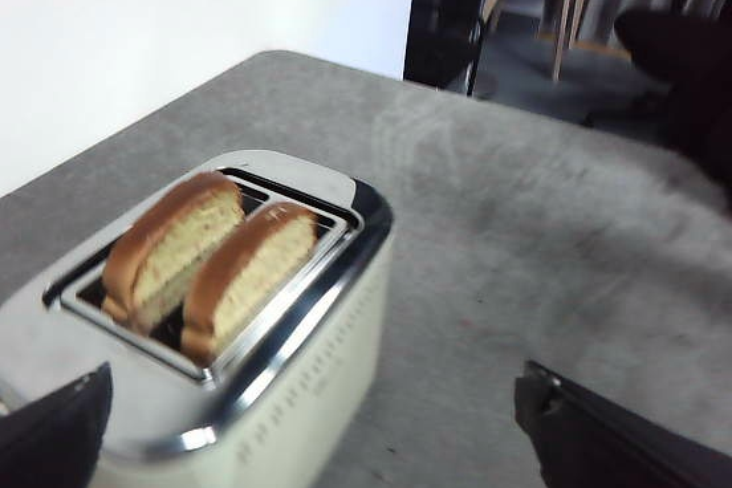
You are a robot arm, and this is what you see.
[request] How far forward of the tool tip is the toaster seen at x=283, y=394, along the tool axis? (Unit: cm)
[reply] 16.1
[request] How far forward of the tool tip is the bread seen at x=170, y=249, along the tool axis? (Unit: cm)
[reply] 20.1
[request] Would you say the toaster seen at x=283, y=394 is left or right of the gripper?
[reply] left
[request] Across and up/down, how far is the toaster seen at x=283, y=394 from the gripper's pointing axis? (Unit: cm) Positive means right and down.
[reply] (-1.8, 10.7)
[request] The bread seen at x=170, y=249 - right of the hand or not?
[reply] No
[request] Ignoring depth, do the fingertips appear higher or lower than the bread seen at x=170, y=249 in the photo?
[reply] Lower
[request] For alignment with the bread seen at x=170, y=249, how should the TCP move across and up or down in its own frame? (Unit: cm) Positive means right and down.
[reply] (-8.2, 3.9)
